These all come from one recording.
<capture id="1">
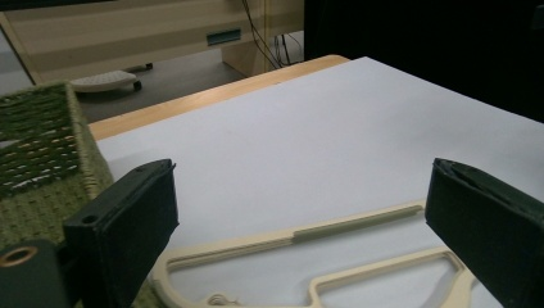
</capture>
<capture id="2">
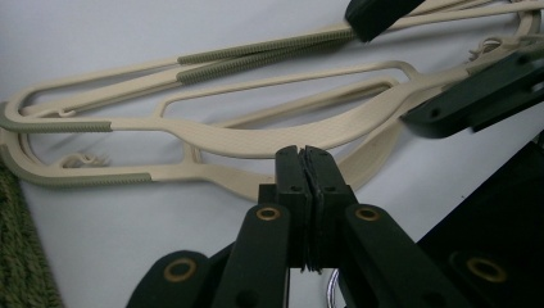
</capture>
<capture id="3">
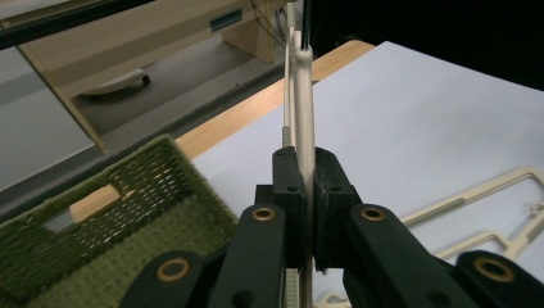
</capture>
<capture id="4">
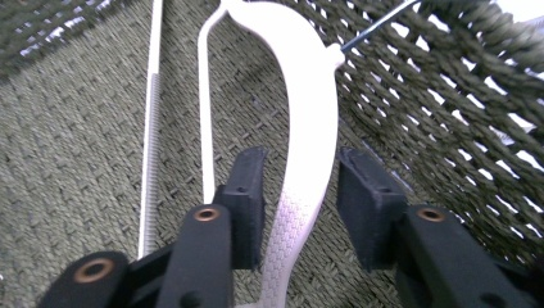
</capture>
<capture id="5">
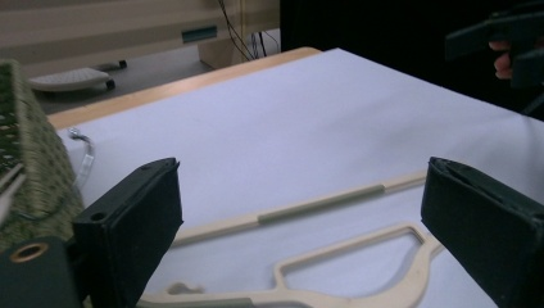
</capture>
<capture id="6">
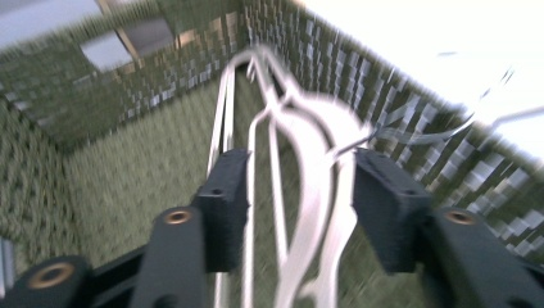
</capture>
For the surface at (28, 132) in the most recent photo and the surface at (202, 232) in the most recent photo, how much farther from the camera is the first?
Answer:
by 19.2 centimeters
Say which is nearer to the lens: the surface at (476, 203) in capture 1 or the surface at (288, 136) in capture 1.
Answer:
I'd say the surface at (476, 203) in capture 1.
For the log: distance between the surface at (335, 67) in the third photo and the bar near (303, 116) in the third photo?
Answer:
Best guess: 65.7 centimeters.
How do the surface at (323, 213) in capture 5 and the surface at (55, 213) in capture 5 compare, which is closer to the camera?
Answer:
That's the surface at (55, 213) in capture 5.
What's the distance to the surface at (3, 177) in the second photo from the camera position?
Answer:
About 18.5 centimeters.
